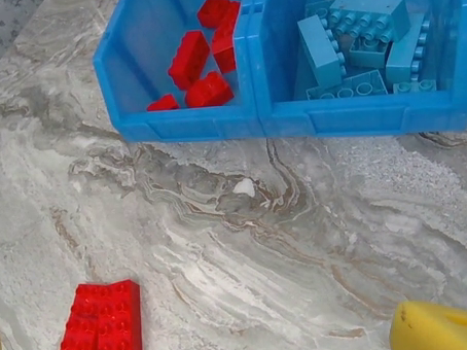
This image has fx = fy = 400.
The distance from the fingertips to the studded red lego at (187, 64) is 384 millimetres.
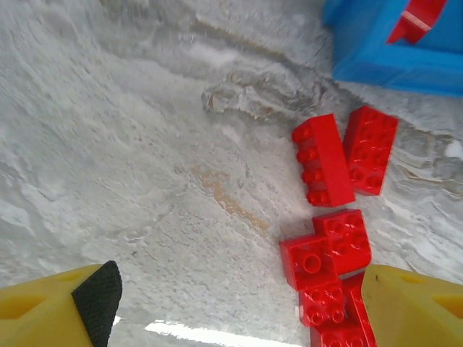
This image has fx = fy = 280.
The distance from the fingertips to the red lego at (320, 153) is 127 millimetres.
